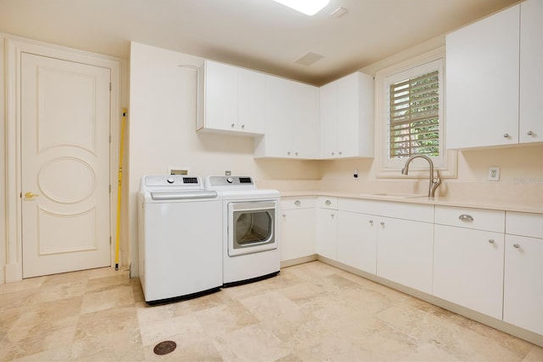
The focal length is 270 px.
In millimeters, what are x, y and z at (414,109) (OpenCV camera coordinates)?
(1613, -808, 3000)

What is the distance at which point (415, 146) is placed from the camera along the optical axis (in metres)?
2.99

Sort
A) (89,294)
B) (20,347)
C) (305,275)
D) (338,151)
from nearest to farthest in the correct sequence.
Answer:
(20,347)
(89,294)
(305,275)
(338,151)

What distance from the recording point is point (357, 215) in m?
2.87

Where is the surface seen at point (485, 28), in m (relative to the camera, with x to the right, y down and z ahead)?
(1.70, -1.21, 2.11)

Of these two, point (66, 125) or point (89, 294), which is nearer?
point (89, 294)

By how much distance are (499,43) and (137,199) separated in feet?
11.4

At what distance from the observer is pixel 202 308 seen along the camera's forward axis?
220cm

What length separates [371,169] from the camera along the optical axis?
346 cm

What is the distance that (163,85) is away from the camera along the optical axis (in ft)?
9.89

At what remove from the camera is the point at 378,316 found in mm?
2066

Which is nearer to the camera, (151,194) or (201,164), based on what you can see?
(151,194)

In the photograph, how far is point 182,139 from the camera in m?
3.12

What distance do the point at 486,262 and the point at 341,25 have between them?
2.35m

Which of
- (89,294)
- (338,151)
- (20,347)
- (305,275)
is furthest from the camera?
(338,151)

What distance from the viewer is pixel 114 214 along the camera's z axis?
3261mm

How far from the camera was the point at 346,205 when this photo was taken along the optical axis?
9.82 feet

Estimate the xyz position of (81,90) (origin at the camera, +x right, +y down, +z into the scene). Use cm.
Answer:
(-219, -104, 306)

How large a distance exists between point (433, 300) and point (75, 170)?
3.89 m

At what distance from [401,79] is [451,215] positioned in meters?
1.80

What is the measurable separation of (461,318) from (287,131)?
2.59 m

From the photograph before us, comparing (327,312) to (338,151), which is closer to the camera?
(327,312)

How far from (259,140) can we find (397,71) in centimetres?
187
